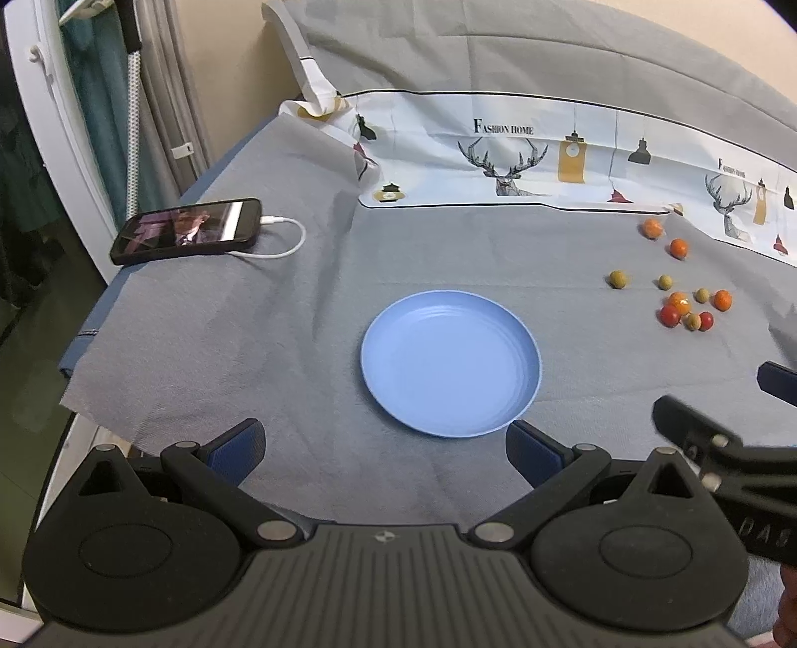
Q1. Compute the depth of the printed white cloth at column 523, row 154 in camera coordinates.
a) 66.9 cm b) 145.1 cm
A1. a)

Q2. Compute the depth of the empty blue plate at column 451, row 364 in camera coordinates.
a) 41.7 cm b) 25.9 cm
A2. a)

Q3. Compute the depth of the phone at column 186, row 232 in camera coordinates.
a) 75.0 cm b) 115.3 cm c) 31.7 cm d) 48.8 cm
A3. c)

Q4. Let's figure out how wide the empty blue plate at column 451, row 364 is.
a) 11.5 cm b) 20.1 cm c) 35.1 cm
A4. b)

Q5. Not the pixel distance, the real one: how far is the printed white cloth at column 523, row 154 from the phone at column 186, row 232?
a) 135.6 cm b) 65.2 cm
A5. b)

